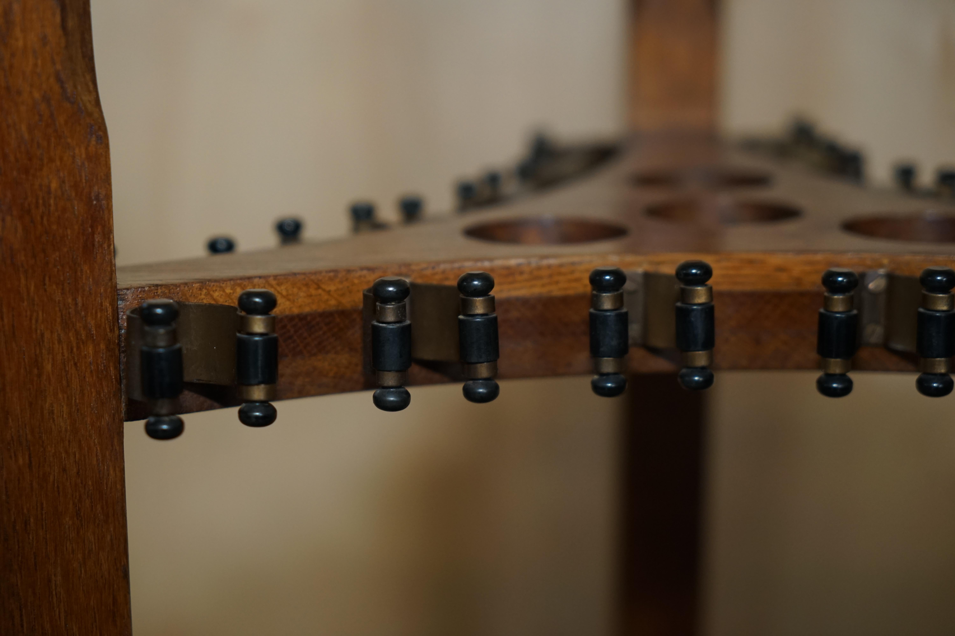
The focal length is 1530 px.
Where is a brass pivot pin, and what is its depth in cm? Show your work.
Position in the image: (160, 367)
Opposite edges: (157, 298), (164, 439)
Size in the image = sqrt((164 - 157)^2 + (439 - 298)^2) = 141 px
Physical size ≈ 3.6 cm
Depth = focal length * physical size / size in the image = 1530 * 3.6 / 141 = 39.1 cm
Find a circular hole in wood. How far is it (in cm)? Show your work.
Position in the image: (546, 230)
Opposite edges: (464, 232), (624, 230)
Size in the image = sqrt((624 - 464)^2 + (232 - 230)^2) = 160 px
Physical size ≈ 5.6 cm
Depth = focal length * physical size / size in the image = 1530 * 5.6 / 160 = 53.5 cm
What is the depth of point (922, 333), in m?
0.429
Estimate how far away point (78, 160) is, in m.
0.393
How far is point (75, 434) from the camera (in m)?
0.401
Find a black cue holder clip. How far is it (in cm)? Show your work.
Position in the image: (201, 359)
Opposite edges: (123, 375), (276, 344)
Size in the image = sqrt((276 - 123)^2 + (375 - 344)^2) = 156 px
Physical size ≈ 4.1 cm
Depth = focal length * physical size / size in the image = 1530 * 4.1 / 156 = 40.2 cm
